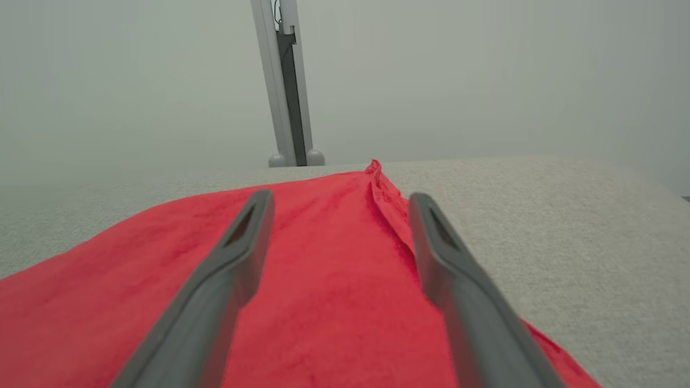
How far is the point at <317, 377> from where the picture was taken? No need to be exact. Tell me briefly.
It's 18 cm away.
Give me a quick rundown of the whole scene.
Two grey gripper fingers reach in from the bottom over a red cloth spread on a light grey, speckled surface. The cloth has a raised fold near its far edge. Behind it is a plain pale wall with an upright metal frame or post standing in front of it.
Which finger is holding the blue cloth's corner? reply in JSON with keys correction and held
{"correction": "the cloth is red, not blue", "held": false}
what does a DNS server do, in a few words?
Translates domain names into IP addresses
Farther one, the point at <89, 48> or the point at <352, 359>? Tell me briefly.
The point at <89, 48> is farther.
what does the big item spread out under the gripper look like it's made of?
It looks like thin, soft woven fabric.
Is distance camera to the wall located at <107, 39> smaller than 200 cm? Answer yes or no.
Yes
